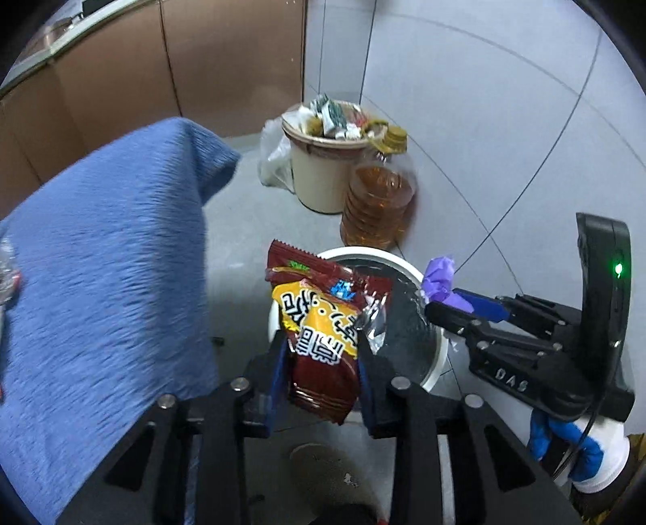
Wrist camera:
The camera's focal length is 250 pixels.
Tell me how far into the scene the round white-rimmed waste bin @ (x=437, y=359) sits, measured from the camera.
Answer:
29.2 centimeters
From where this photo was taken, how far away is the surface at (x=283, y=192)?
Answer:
80.1 centimeters
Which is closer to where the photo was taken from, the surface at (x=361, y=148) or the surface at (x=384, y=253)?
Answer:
the surface at (x=384, y=253)
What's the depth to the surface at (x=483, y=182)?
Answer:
34.1 centimeters
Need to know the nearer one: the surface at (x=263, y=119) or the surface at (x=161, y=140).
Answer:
the surface at (x=161, y=140)
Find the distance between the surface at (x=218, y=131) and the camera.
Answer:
77.7 centimeters
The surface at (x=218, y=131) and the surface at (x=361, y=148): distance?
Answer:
60.6 centimeters
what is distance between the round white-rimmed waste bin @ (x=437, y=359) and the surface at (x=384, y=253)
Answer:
17.5 centimeters
